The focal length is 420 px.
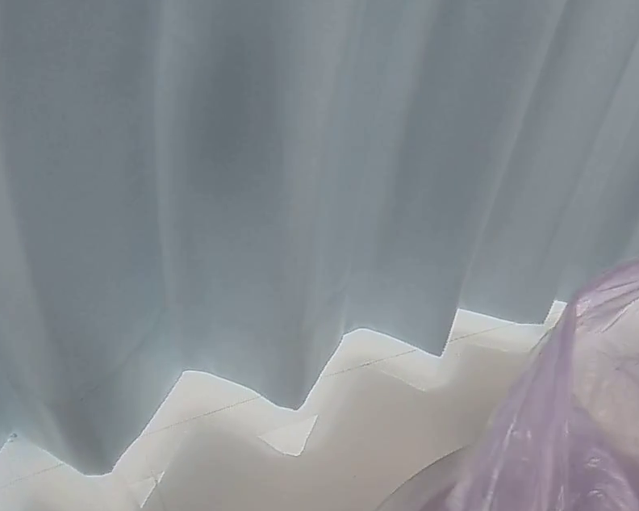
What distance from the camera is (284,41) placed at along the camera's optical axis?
0.968ft

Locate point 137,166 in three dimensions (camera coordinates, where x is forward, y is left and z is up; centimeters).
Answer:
(34.6, 14.2, 7.3)

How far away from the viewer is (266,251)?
37.2 cm

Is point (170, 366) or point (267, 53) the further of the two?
point (170, 366)

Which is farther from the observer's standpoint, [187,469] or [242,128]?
[187,469]

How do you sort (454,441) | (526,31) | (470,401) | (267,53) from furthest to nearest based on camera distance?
(470,401), (454,441), (526,31), (267,53)

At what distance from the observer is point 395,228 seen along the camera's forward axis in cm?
49.2

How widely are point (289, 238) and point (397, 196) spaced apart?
168 mm

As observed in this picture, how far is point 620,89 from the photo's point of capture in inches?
17.84

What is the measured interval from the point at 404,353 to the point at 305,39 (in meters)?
0.42

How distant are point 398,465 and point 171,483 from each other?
231 millimetres

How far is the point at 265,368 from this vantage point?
423 millimetres

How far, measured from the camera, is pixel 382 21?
1.164ft

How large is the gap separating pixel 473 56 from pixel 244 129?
0.23 meters

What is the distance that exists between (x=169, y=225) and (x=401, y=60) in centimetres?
25.5

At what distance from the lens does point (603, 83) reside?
1.461ft

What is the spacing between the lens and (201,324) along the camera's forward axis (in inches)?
17.18

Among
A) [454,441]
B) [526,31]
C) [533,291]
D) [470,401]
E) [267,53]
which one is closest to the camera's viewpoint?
[267,53]

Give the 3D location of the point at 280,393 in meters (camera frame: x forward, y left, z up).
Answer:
(0.425, 0.044, -0.136)

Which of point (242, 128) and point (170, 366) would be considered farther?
point (170, 366)

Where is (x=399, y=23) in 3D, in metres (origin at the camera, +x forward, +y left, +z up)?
(0.383, -0.058, 0.214)

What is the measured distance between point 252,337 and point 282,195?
0.479 ft

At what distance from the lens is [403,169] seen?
0.46m
